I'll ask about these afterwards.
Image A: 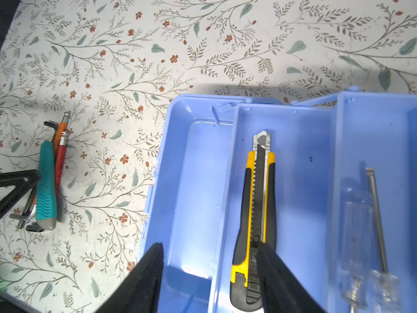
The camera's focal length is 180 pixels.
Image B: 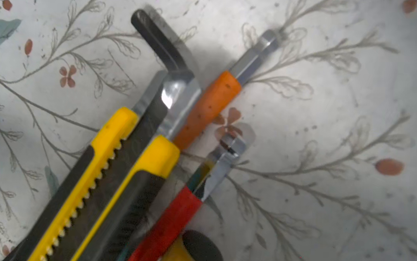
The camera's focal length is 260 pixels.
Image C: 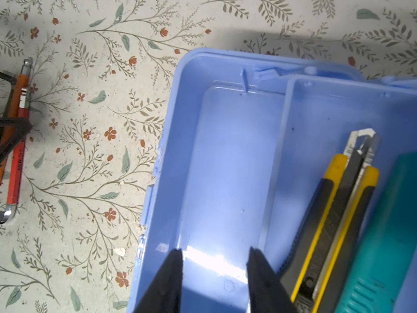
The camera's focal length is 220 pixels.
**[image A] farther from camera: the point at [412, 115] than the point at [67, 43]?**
No.

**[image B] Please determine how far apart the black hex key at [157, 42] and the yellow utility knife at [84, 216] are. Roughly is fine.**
Approximately 8 centimetres.

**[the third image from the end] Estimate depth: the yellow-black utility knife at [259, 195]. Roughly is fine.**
Approximately 18 centimetres.

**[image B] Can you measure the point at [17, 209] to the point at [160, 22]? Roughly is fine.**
Approximately 12 centimetres.

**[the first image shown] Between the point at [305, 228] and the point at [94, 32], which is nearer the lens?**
The point at [305, 228].

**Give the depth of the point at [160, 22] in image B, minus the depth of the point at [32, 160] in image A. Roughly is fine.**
-25 centimetres.

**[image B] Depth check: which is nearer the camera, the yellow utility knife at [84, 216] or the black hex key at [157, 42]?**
The yellow utility knife.

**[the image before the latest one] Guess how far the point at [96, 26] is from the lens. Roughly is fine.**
Approximately 13 centimetres.

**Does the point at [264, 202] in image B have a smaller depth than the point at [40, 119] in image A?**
Yes.

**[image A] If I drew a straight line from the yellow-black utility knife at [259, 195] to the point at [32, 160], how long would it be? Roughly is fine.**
Approximately 47 centimetres.

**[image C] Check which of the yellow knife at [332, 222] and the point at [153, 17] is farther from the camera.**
The point at [153, 17].

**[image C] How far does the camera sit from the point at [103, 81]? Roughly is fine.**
Approximately 29 centimetres.

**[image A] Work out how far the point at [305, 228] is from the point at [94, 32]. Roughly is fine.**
Approximately 53 centimetres.

